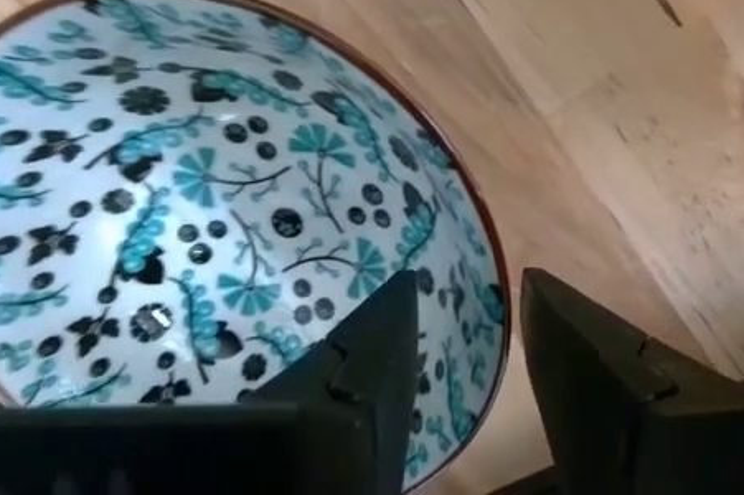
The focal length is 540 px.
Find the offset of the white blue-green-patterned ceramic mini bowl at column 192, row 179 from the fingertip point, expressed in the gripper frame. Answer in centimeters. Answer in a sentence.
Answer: The fingertips need to go 7 cm left, 1 cm up and 4 cm forward.
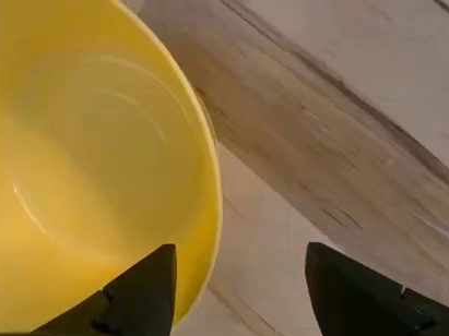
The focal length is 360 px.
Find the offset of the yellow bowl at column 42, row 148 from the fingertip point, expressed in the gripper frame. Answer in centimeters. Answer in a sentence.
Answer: The fingertips need to go 8 cm left, 2 cm up and 5 cm forward.
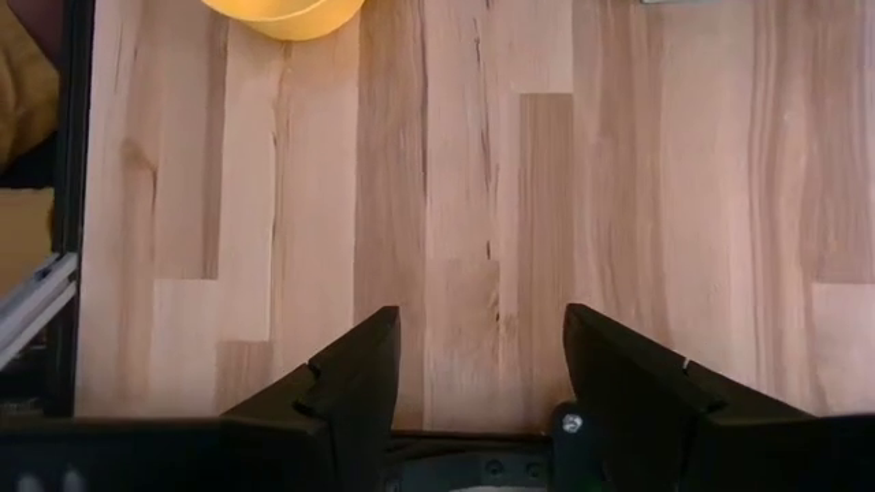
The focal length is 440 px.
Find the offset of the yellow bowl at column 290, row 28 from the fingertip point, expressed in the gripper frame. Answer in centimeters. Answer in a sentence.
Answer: The fingertips need to go 10 cm left, 8 cm up and 18 cm forward.
